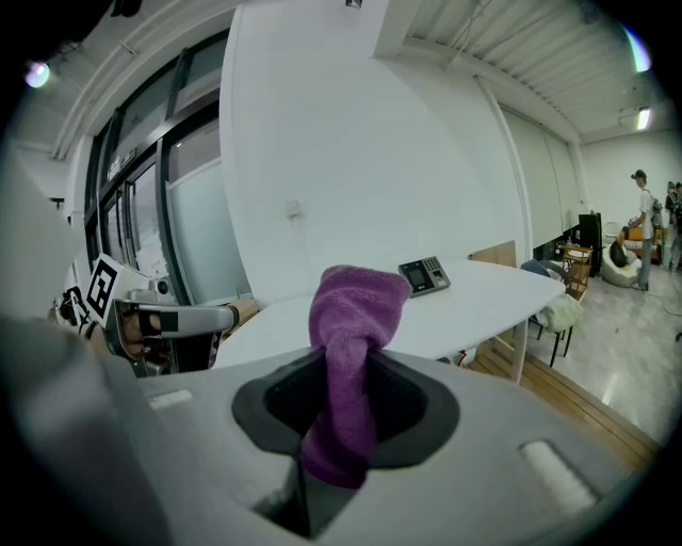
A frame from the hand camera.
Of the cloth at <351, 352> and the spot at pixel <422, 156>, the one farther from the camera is the spot at pixel <422, 156>.
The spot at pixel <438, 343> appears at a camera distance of 11.7 in.
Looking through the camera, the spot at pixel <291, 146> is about 31.3 in away.
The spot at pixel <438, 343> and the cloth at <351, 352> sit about 12.0 in from each other.
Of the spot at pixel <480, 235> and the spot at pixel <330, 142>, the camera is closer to the spot at pixel <330, 142>.
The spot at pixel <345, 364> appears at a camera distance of 3.5 in.
